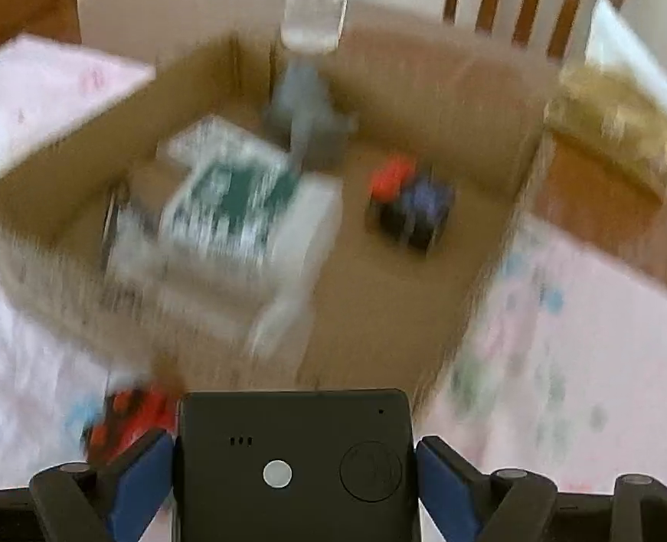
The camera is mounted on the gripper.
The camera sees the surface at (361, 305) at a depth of 317 millimeters.
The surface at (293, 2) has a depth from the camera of 518 millimeters.
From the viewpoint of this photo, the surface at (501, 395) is 300 millimeters away.
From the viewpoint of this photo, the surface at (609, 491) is 266 millimeters away.
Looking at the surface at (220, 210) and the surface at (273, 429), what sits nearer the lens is the surface at (273, 429).
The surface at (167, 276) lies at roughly 278 millimeters from the camera.
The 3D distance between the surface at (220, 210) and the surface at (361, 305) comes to 93 millimeters.
